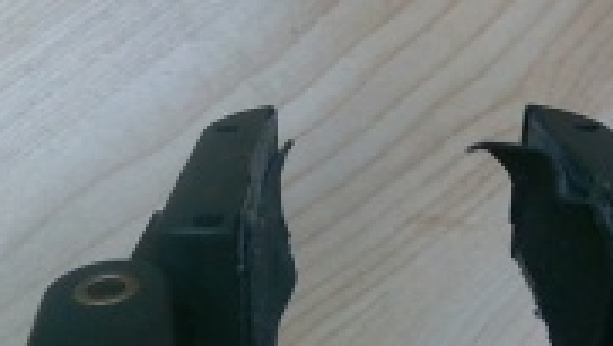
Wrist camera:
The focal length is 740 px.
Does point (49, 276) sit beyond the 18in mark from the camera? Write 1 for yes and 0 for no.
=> 0
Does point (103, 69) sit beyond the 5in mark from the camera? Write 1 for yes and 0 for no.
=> 1
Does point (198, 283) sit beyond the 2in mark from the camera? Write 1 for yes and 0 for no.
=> 1
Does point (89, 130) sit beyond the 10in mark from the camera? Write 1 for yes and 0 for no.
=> 0
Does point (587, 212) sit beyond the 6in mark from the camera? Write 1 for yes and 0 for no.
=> 0
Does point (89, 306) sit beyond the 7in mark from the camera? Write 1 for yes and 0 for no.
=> 0
